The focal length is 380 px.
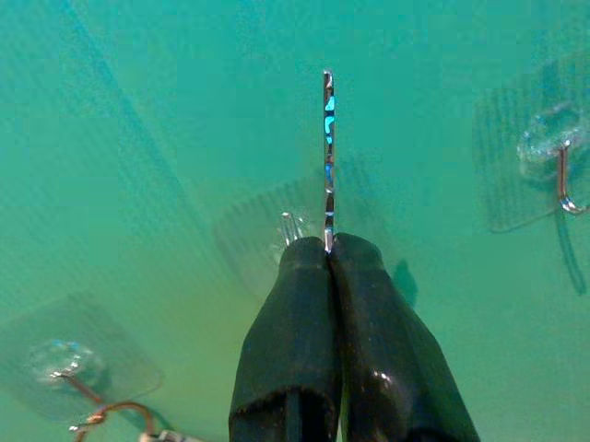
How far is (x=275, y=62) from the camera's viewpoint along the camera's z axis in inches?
4.00

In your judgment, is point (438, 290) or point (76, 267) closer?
point (76, 267)

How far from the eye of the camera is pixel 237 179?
0.383 ft

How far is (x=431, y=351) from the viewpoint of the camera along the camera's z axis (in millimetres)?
63

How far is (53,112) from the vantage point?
0.101 metres

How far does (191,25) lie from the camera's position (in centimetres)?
9.5

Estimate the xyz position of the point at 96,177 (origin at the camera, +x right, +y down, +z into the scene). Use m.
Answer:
(-0.060, -0.013, 0.111)

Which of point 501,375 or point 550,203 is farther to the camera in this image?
point 501,375

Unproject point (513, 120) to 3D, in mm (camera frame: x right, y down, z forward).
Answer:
(68, -32, 118)

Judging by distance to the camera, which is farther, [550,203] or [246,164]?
[550,203]

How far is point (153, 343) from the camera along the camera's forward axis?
0.487 ft

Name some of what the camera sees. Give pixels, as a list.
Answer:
- clear stick-on hook (290, 226)
- thin metal key ring (326, 147)

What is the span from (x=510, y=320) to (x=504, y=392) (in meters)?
0.059

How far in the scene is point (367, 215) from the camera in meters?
0.129

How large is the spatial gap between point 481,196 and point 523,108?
0.102 ft

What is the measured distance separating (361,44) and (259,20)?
0.092 feet

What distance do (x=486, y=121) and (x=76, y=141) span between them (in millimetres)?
122

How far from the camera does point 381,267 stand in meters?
0.083
